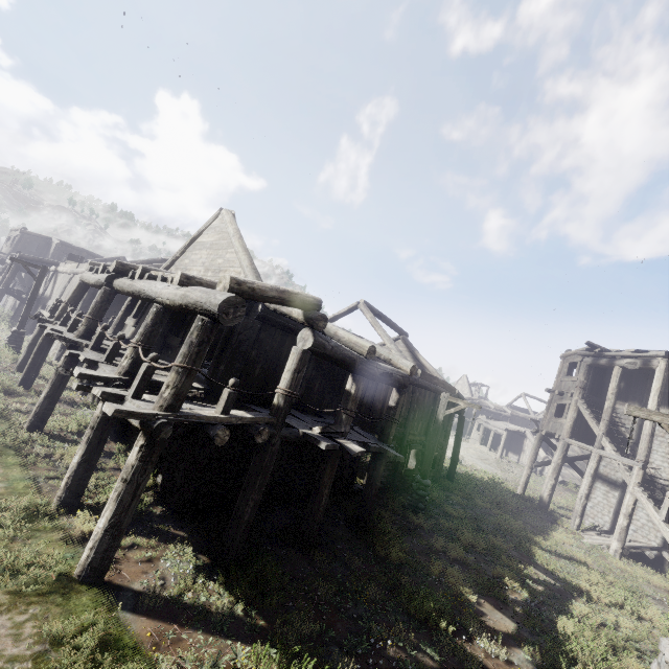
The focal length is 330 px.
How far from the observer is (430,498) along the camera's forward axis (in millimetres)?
14867

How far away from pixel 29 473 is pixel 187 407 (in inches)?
169

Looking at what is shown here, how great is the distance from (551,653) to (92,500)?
10.2m

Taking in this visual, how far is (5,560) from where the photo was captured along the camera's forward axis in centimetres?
478

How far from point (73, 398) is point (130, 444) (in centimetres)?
467

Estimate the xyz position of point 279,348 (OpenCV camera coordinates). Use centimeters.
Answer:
(-162, 42, 986)

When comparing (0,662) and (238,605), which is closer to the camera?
(0,662)

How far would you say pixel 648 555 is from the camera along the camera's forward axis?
14.9 metres

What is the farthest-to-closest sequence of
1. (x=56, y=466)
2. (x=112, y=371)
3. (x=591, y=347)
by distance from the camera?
(x=591, y=347) → (x=56, y=466) → (x=112, y=371)

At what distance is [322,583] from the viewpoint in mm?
6863

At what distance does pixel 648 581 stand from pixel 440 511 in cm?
851

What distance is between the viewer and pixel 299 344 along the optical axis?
7.90 meters

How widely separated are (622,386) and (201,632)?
80.9ft

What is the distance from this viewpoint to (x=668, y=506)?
1402cm

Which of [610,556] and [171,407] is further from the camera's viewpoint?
[610,556]

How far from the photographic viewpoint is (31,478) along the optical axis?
7.32m

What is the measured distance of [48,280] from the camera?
83.1ft

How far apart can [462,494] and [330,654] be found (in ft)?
46.3

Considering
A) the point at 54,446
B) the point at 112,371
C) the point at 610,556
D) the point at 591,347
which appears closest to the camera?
the point at 112,371

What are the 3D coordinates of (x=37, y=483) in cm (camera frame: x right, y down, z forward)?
(-640, 321, 720)

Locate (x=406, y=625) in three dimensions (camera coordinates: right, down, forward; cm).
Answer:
(139, 564, 648)

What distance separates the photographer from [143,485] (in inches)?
216

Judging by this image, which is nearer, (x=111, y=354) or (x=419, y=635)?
(x=419, y=635)
